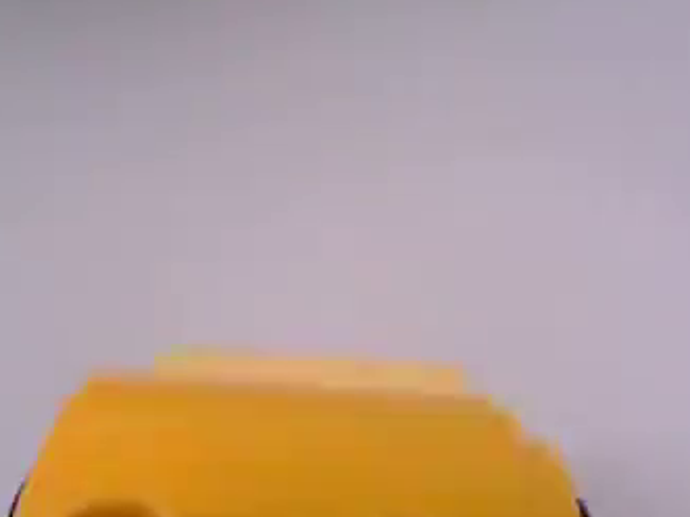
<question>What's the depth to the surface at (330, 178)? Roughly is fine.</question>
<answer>Roughly 6in.</answer>
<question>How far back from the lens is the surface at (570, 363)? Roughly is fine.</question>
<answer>5in.</answer>
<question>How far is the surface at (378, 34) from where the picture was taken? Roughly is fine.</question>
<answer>7in or so.</answer>
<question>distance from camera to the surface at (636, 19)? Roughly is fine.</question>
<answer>7in from the camera.</answer>
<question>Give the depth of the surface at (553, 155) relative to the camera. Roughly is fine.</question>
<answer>Somewhere near 6in.</answer>
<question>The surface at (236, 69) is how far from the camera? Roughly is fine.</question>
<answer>It's 7in away.</answer>
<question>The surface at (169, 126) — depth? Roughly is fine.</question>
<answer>That's 6in.</answer>
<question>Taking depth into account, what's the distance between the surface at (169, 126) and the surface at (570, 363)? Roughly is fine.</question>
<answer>Estimated: 4in.</answer>
